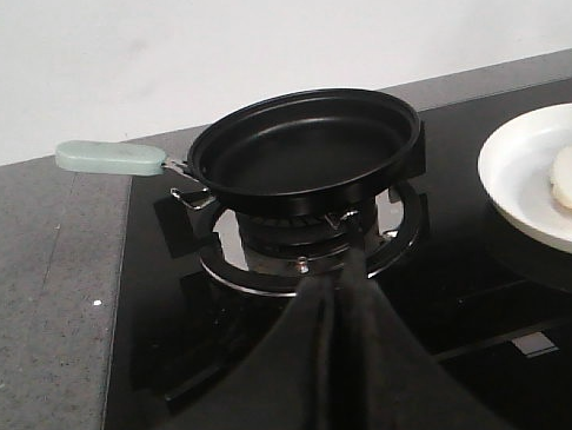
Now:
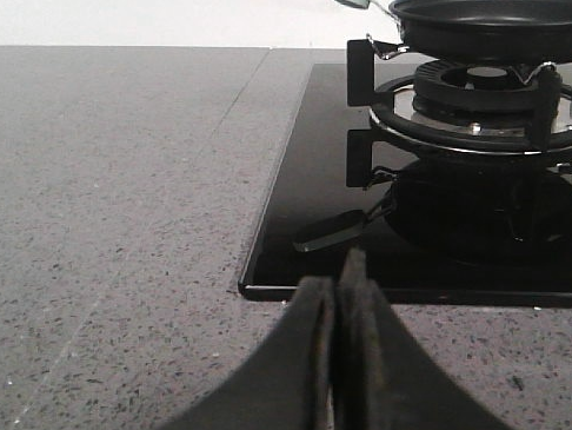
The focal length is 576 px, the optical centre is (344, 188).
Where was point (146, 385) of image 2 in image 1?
out of view
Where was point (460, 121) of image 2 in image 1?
[288, 254]
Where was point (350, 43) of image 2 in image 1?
[156, 204]
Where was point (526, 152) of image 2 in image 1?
hidden
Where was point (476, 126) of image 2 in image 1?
[302, 261]
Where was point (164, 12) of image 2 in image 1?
out of view
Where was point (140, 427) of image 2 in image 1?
out of view
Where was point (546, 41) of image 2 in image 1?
[344, 194]
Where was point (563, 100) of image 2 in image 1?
[380, 191]
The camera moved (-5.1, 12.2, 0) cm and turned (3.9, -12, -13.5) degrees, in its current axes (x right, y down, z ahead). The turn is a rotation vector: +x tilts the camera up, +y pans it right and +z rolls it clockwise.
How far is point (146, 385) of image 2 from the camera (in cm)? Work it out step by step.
Match in image 1: out of view, so can't triangulate
Estimated depth ≈ 20.5 cm
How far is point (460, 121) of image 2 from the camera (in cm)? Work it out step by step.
Match in image 1: (288, 254)
Lens distortion: small
With the camera's turn undone = (288, 254) rotated by (-3.9, 12, 13.5) degrees = (389, 293)
Disparity in y = 293 − 121 = 172 px
Pixels from centre = 293 − 188 = 105 px
Depth = (focal length × move down − pixels from centre × move ahead) ÷ disparity = (576 × 12.2 − 105 × 0) ÷ 172 = (7027.2 − 0) ÷ 172 = 7027.2 ÷ 172 = 40.9 cm
